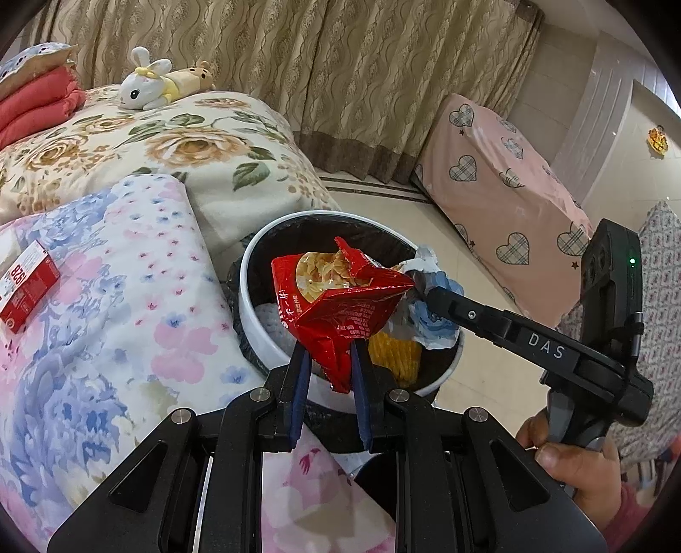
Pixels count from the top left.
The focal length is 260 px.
Can you see the bin?
Answer: yes
